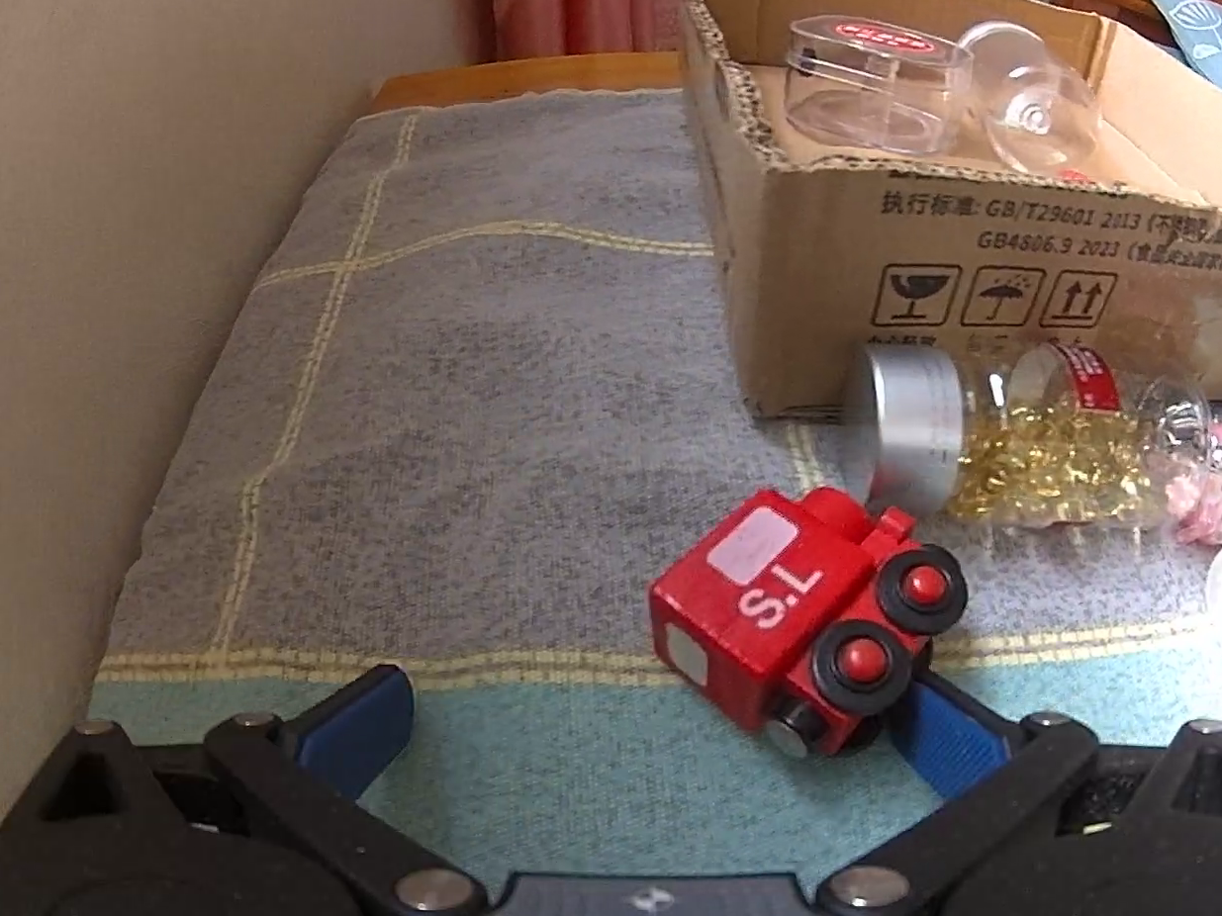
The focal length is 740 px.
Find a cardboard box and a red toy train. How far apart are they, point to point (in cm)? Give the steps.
Cardboard box: pixel (1212, 255), depth ≈ 14.8 cm
Red toy train: pixel (805, 612), depth ≈ 13.0 cm
Gap across the image ≈ 15.0 cm
Depth gap = 14.8 − 13.0 = 1.8 cm
Distance = √(gap across the image² + depth gap²) = √(15.0² + 1.8²) = 15.1 cm
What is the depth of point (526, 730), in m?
0.15
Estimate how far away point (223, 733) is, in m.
0.09
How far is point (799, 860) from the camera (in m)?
0.13
